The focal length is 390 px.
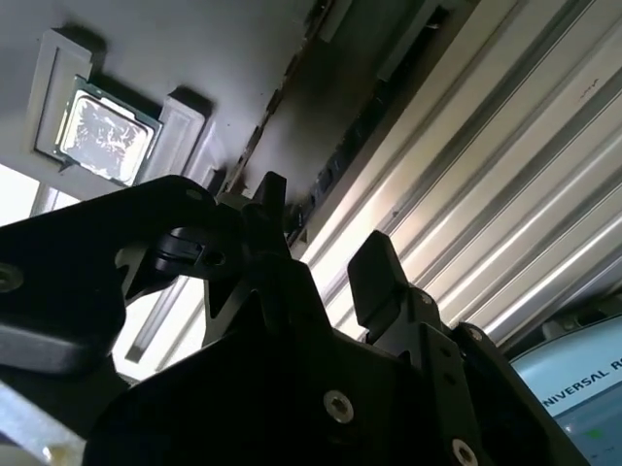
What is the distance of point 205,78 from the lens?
0.524ft

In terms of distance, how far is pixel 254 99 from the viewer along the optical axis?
16.4cm

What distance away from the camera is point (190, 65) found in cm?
15.7

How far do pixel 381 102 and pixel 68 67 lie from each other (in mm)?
125

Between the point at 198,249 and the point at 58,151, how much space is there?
0.114m

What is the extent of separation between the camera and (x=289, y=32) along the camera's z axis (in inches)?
5.94

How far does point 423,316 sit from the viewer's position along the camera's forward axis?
108 mm

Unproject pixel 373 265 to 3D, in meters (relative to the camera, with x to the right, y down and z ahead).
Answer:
(0.023, 0.012, 0.138)

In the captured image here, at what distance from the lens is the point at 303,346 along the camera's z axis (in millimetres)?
72

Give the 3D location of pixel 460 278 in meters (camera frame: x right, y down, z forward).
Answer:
(0.087, 0.027, 0.222)

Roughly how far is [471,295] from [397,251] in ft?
0.187

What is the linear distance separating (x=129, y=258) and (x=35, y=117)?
11.9 cm

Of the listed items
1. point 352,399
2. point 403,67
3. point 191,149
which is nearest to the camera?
point 352,399

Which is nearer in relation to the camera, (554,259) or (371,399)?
(371,399)

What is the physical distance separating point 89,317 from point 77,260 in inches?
0.55

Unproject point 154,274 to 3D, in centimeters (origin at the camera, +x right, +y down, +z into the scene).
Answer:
(-3.8, 1.0, 9.3)

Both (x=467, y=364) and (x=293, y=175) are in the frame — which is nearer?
(x=467, y=364)

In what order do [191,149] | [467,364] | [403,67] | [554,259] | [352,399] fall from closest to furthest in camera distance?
[352,399] < [467,364] < [403,67] < [191,149] < [554,259]

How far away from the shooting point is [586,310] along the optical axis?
0.227m

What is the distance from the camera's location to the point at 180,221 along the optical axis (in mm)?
94

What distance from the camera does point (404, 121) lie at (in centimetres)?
17.6

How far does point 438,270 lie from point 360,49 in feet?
0.417
